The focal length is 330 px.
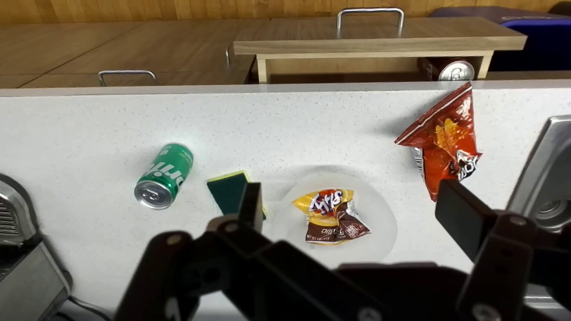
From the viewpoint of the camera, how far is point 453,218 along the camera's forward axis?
143 millimetres

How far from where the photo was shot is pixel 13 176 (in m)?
0.584

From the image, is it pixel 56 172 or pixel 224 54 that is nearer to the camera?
pixel 56 172

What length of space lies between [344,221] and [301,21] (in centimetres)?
36.6

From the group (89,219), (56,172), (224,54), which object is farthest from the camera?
(224,54)

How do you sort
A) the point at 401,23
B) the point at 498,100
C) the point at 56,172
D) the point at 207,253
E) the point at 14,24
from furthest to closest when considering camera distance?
1. the point at 14,24
2. the point at 56,172
3. the point at 401,23
4. the point at 498,100
5. the point at 207,253

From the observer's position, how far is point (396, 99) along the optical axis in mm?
481

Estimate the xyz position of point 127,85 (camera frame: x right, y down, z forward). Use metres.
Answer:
(-0.303, -0.135, 0.613)

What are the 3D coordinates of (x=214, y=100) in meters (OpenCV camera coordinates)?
(-0.112, -0.085, 0.491)

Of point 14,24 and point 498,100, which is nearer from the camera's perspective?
point 498,100

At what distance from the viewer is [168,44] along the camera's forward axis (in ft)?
2.845

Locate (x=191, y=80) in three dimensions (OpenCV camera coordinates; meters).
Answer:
(-0.187, -0.148, 0.630)

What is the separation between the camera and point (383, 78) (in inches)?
24.46

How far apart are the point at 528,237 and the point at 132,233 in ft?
2.247

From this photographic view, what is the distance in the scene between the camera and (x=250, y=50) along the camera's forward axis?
495mm

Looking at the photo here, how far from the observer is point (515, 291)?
2.91 inches

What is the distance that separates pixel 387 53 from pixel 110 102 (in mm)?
432

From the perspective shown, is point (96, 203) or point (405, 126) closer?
point (405, 126)

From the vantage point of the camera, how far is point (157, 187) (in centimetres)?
45.3

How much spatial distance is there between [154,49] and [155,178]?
1.694 ft

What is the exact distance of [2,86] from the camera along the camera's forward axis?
62.4 cm

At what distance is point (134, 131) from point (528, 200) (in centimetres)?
68.2

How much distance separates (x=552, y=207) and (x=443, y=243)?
0.198m
